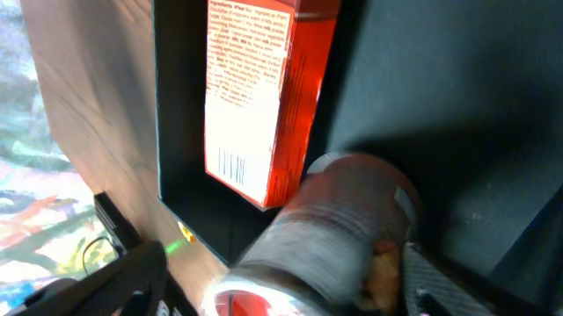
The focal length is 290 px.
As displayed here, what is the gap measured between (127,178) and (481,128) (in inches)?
19.48

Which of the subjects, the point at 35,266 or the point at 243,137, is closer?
the point at 243,137

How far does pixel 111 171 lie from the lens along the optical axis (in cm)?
53.0

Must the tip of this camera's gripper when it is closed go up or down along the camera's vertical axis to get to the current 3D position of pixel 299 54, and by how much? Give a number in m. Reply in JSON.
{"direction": "up", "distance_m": 0.087}

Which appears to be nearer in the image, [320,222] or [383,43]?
[320,222]

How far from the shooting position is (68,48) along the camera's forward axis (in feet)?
1.623

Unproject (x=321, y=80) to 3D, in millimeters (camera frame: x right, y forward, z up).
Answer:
(24, 160, 43)

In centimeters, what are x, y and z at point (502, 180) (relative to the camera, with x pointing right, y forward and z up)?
(10.6, 13.4, -1.1)

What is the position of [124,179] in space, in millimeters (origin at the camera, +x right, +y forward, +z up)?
(-267, 491, -40)

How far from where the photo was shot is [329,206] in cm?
12.3

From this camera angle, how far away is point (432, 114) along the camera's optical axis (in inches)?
5.74

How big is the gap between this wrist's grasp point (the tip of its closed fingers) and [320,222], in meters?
0.028

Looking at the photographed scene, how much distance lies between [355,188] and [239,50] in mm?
96

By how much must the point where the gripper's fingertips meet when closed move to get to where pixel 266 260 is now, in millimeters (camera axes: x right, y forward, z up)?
(-4, 10, -3)

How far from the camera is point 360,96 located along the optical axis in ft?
0.553

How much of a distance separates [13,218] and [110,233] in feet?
2.002

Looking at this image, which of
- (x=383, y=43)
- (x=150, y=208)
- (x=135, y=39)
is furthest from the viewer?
(x=150, y=208)

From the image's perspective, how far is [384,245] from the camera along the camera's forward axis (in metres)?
0.112

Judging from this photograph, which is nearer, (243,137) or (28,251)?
(243,137)

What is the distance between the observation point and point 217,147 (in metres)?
0.195

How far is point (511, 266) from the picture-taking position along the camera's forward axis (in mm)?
141

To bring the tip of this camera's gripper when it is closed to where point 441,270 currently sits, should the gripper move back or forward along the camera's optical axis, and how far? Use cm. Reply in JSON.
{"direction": "back", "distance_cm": 2.3}

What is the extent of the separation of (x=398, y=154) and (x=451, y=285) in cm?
10.5

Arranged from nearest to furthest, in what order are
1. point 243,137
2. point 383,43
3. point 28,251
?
point 383,43
point 243,137
point 28,251

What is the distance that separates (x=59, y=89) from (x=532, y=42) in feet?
2.503

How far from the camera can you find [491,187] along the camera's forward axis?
137 mm

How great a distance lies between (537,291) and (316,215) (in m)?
0.118
